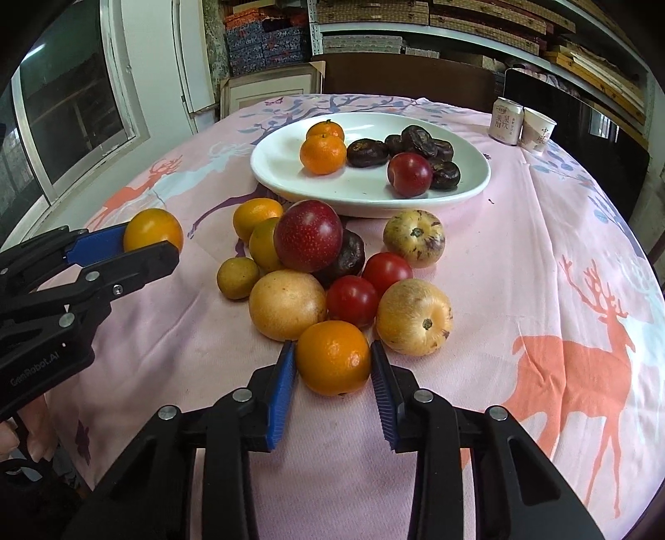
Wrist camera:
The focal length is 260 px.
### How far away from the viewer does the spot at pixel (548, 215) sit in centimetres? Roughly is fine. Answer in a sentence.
The photo places the spot at pixel (548, 215) at a depth of 21 cm.

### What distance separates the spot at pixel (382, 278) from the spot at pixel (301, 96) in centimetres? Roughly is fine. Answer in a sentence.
distance from the spot at pixel (382, 278) to the spot at pixel (301, 96) is roughly 69 cm

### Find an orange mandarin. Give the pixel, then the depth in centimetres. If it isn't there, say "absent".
(332, 357), 10 cm

